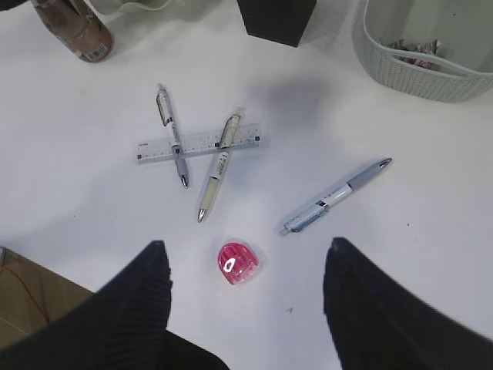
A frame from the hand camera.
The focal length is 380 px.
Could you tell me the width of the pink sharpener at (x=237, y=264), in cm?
3.9 centimetres.
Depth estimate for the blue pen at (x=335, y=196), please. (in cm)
41.1 centimetres.
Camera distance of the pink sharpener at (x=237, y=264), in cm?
40.4 centimetres.
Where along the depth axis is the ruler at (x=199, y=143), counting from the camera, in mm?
466 millimetres.
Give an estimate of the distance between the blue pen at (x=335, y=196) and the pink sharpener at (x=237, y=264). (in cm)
12.8 centimetres.
